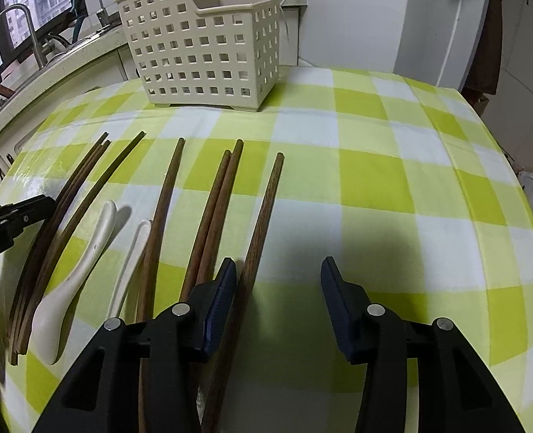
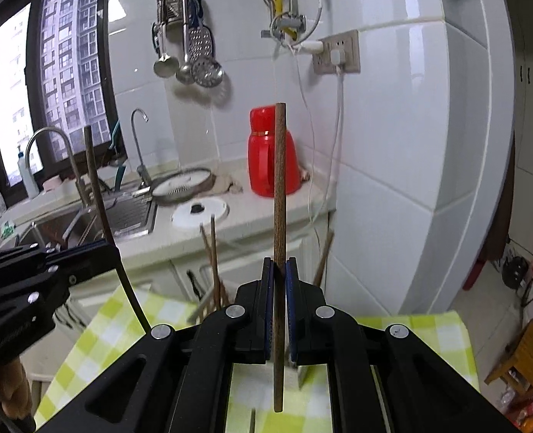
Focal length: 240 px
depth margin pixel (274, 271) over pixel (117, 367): 6.7 centimetres
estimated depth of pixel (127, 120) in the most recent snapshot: 82.9 centimetres
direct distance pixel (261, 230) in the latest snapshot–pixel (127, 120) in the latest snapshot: 78.3 centimetres
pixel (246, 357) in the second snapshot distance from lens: 6.5 centimetres
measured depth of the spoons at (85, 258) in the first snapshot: 13.4 centimetres
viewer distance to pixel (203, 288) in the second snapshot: 63.5 centimetres
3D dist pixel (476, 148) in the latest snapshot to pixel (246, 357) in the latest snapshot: 49.0 centimetres
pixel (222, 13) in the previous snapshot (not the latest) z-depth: 13.1 centimetres
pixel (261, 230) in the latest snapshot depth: 57.4 centimetres
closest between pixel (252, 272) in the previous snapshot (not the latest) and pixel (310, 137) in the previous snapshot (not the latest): pixel (252, 272) in the previous snapshot (not the latest)
